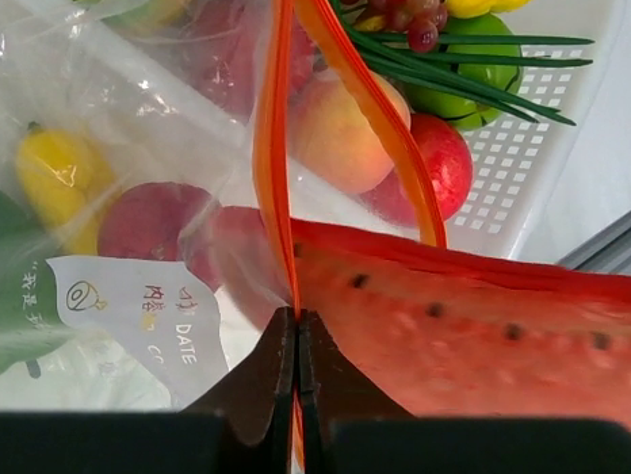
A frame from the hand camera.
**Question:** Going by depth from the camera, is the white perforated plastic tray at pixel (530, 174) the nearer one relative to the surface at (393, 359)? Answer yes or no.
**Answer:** No.

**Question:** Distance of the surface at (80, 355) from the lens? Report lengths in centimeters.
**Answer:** 31.3 cm.

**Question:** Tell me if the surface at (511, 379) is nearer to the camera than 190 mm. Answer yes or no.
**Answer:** Yes.

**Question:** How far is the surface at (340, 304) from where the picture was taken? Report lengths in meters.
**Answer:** 0.140 m.

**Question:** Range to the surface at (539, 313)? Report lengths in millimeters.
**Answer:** 130 mm.

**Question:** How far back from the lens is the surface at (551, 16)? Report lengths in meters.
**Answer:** 0.398 m.

